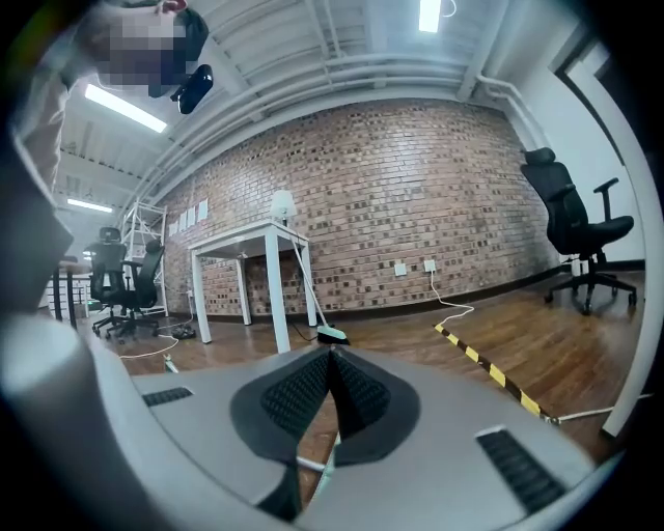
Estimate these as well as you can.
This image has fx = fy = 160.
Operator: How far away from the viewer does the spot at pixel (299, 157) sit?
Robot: 139.8 cm.
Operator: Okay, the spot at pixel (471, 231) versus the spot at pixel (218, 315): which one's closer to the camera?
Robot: The spot at pixel (471, 231).
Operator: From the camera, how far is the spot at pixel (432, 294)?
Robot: 112.2 cm.
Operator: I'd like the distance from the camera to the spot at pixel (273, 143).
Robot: 147.4 cm.
